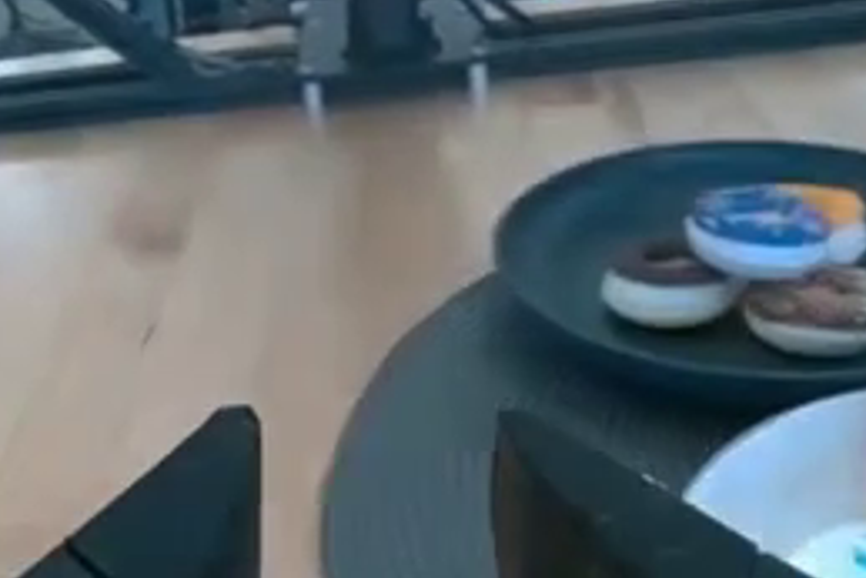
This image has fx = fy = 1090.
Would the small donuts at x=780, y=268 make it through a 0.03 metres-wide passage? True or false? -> false
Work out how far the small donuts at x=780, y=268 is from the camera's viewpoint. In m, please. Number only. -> 0.378
